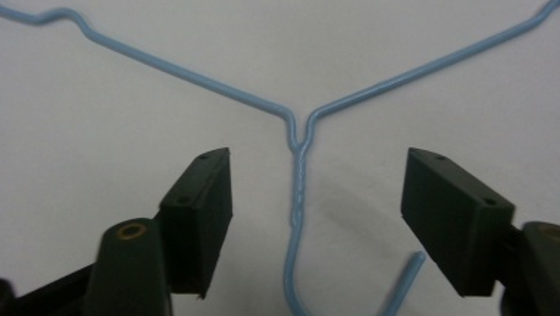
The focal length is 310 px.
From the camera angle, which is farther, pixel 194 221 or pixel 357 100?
pixel 357 100

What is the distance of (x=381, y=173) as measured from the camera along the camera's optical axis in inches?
5.70

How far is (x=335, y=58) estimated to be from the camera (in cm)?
16.2

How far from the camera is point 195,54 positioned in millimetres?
172

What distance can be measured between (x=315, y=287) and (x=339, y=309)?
13 mm

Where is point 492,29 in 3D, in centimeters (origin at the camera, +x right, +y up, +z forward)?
(11.0, 6.6, 15.7)

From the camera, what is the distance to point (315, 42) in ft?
0.545

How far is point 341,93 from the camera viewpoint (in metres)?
0.157

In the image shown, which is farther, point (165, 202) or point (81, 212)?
point (81, 212)

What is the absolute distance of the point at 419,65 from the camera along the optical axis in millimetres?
156

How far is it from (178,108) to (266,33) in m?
0.062

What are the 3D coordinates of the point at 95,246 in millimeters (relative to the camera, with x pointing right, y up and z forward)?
(-88, -42, 151)

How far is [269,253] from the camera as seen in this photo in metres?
0.141

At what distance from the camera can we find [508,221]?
0.066 meters

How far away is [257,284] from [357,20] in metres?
0.142

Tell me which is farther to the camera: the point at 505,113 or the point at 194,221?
the point at 505,113

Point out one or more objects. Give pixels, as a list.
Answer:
- blue wire hanger (298,172)

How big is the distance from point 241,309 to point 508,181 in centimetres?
13.2
